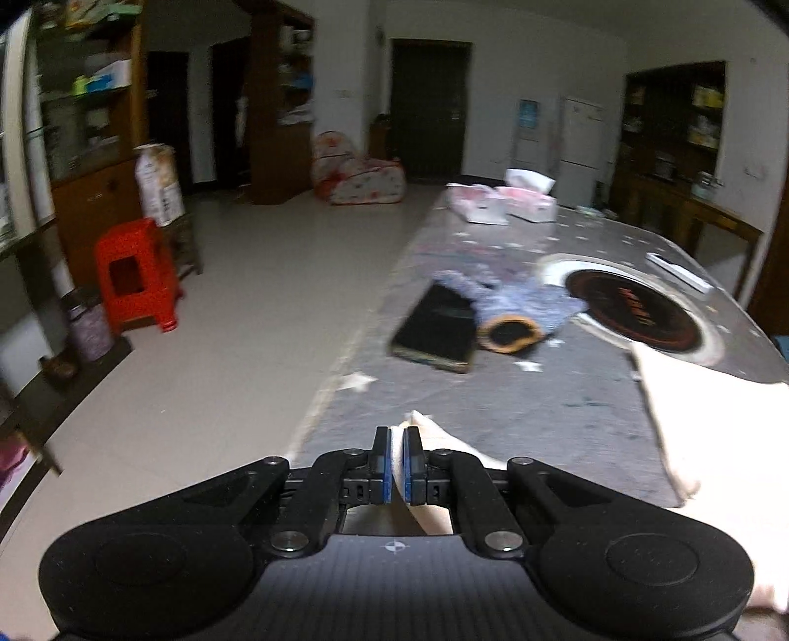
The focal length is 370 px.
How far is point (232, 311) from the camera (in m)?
1.666
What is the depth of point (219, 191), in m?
3.831
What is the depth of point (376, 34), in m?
3.165
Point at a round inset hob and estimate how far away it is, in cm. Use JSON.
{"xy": [623, 305], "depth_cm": 44.6}
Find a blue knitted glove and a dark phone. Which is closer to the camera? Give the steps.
Blue knitted glove: at (513, 314), depth: about 30.7 cm
Dark phone: at (439, 332), depth: about 34.2 cm
Comparison: 30.7 < 34.2
Answer: blue knitted glove
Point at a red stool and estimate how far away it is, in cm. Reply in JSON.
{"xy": [135, 241], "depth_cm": 125.4}
